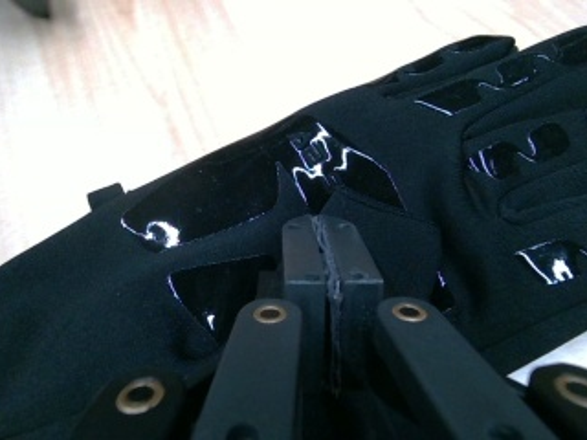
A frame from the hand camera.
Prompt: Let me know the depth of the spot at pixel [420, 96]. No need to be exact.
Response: 13 cm

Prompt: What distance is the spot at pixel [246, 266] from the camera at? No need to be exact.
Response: 10 cm

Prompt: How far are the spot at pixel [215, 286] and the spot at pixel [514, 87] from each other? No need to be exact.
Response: 11 cm

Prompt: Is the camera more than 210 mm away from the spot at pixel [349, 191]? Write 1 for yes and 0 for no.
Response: 0

